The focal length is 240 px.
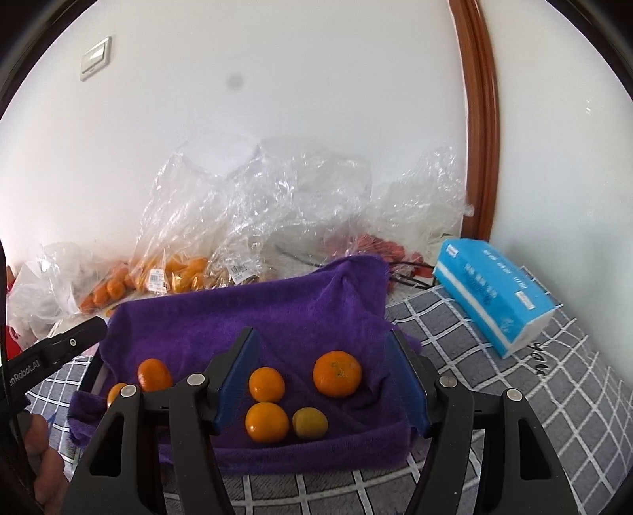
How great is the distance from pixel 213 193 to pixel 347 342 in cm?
29.6

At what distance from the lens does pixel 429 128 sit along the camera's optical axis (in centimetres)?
39.2

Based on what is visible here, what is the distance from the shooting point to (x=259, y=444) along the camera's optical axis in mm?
155

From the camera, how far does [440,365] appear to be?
208 mm

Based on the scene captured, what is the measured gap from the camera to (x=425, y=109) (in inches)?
14.63

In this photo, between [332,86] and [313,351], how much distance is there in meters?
0.41

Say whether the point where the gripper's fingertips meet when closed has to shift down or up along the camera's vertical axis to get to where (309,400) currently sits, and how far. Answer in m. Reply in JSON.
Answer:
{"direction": "down", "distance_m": 0.075}

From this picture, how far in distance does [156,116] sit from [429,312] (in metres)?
0.53

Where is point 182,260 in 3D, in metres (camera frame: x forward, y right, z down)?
(0.346, -0.223, -0.014)

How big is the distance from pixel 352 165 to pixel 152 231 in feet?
1.09

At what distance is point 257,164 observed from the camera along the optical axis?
36.6 cm

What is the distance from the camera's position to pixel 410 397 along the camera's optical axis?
0.07 m

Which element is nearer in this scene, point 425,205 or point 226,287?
point 226,287

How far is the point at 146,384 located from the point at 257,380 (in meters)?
0.11

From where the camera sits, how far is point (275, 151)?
14.75 inches

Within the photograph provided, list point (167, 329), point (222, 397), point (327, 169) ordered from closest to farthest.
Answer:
point (222, 397), point (327, 169), point (167, 329)

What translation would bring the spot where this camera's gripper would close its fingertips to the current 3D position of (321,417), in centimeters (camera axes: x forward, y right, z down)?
(2.8, -0.1, 7.3)

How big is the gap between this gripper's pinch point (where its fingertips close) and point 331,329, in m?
0.14

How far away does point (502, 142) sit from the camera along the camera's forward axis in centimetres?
35.1

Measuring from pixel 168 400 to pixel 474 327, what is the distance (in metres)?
0.28

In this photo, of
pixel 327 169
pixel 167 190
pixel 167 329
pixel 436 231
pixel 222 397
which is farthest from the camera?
pixel 436 231

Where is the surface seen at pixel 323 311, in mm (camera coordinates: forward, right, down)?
(277, 3, 49)

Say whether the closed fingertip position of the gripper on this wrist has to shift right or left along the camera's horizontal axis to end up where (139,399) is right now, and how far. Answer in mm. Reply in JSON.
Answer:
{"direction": "left", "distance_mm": 60}

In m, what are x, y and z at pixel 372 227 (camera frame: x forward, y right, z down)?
(0.374, 0.081, -0.067)

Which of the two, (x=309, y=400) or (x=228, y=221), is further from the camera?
(x=228, y=221)

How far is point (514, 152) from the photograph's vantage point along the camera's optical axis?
0.33 meters

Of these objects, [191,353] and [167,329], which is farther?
[167,329]
